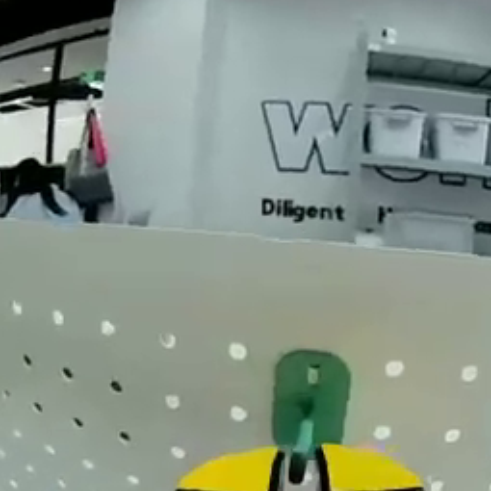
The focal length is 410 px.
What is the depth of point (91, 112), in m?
2.210
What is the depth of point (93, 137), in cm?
226.2
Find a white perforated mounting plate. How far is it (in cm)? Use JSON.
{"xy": [60, 361], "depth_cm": 14.8}
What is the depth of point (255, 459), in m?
0.096
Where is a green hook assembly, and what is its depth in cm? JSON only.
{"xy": [309, 397], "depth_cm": 13.1}
